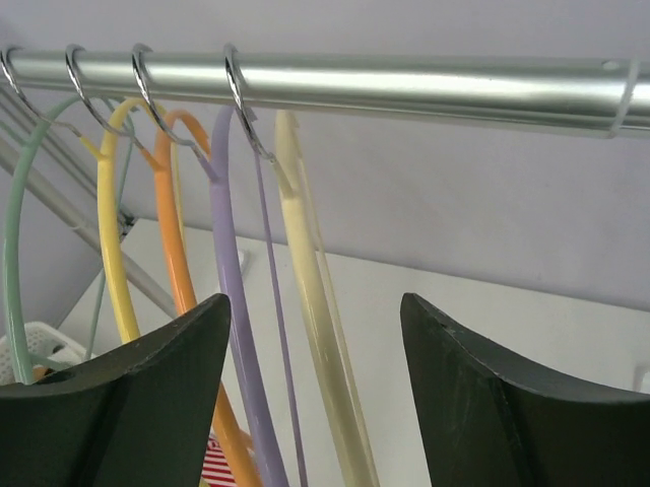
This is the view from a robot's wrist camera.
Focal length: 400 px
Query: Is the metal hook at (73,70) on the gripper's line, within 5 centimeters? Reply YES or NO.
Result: NO.
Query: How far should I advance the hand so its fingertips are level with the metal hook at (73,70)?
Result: About 10.9 centimeters.
